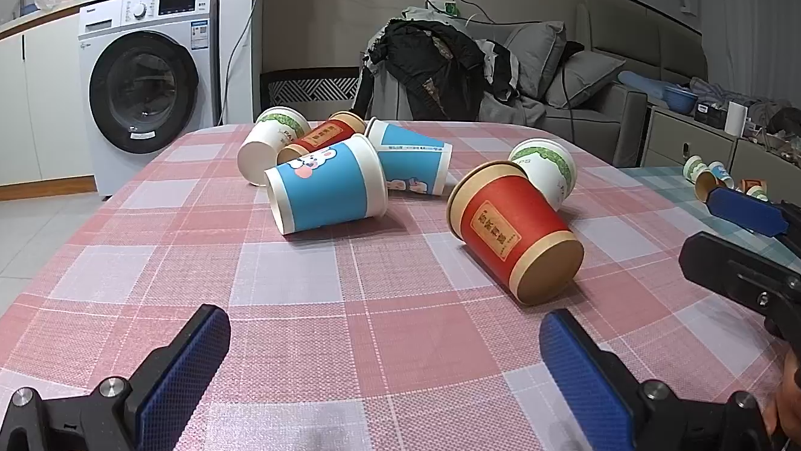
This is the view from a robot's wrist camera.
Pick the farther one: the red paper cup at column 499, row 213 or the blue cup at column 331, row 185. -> the blue cup
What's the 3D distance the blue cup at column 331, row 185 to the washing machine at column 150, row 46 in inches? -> 51.6 inches
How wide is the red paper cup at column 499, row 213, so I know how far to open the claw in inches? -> 2.3 inches
